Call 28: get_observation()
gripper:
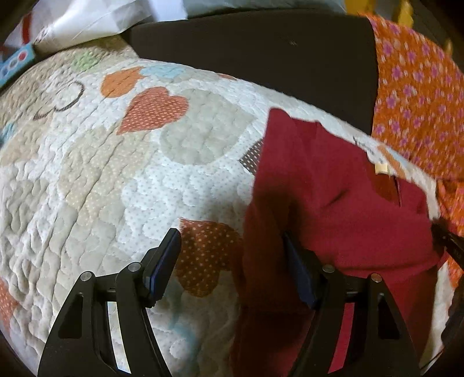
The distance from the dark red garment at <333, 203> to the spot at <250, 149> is 10.5 centimetres.
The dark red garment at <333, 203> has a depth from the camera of 15.5 centimetres.
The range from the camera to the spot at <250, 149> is 19.1 centimetres.
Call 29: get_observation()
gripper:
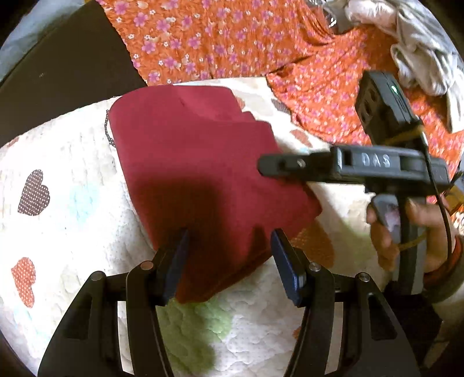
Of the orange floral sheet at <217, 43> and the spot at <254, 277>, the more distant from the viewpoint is the orange floral sheet at <217, 43>.
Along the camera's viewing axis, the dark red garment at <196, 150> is 17.0 centimetres out.
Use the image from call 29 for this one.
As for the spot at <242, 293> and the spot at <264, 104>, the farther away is the spot at <264, 104>.
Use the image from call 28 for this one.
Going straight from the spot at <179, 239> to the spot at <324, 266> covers 8.9 centimetres.
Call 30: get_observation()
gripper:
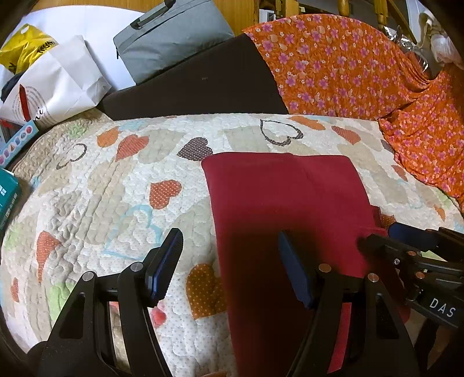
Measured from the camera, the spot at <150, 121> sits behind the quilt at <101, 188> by 18.1 centimetres.
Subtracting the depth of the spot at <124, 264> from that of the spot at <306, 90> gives 28.1 centimetres.
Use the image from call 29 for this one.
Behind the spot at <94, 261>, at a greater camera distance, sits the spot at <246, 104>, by 24.5 centimetres.
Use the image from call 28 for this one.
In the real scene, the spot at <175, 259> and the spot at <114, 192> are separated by 9.0 centimetres, point to point.
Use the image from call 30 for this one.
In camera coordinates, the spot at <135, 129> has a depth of 41.6 centimetres.
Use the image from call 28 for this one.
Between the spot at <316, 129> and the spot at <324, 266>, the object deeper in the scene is the spot at <316, 129>.
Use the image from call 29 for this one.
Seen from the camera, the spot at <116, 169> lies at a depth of 19.4 centimetres.
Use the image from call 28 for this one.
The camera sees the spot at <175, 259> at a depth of 10.3 centimetres.
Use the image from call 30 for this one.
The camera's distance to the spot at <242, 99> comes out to 49.1 centimetres.
